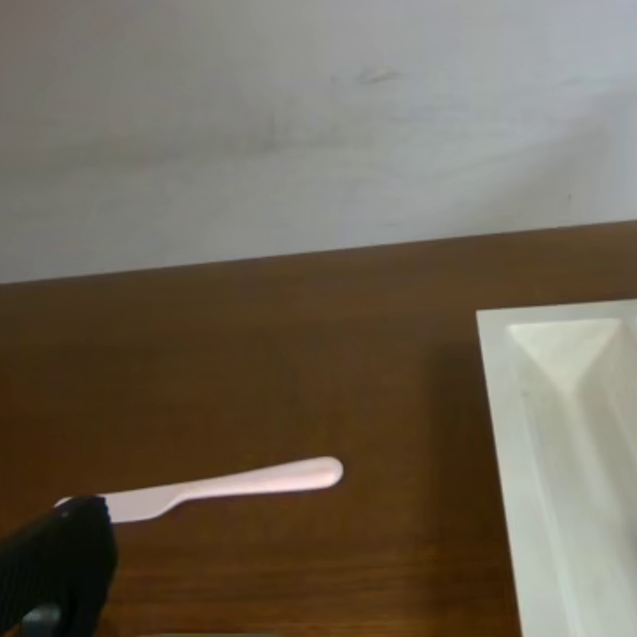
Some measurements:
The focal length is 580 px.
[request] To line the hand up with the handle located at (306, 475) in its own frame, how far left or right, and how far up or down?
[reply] left: 4.8 cm, down: 15.4 cm
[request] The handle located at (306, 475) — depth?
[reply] approx. 33.2 cm
